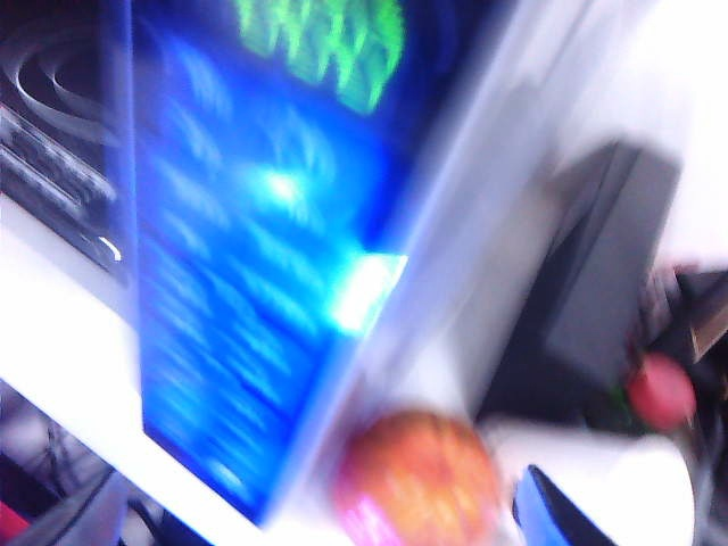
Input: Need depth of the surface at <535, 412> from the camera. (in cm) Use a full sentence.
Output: The range from the camera to the surface at <535, 412> is 28.3cm.
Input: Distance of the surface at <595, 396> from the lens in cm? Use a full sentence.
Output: The picture puts the surface at <595, 396> at a depth of 25.8cm.
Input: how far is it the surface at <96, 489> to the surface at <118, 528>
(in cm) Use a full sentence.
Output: The vector from the surface at <96, 489> to the surface at <118, 528> has a length of 0.7cm.
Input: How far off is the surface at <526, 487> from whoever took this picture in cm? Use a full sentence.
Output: The z-distance from the camera to the surface at <526, 487> is 9.1cm.
